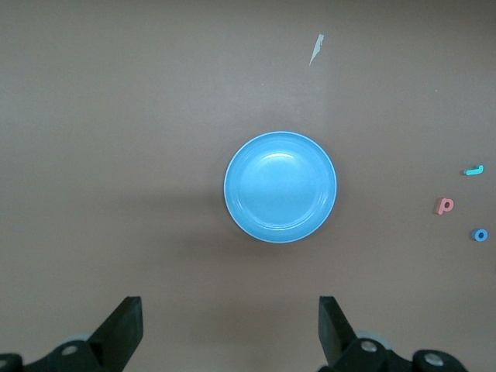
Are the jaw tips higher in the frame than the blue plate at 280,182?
no

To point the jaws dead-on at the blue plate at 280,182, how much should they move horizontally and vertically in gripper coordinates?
0.063m to the right, then 0.041m up

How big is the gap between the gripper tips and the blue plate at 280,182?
0.388m

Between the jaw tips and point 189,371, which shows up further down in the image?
point 189,371

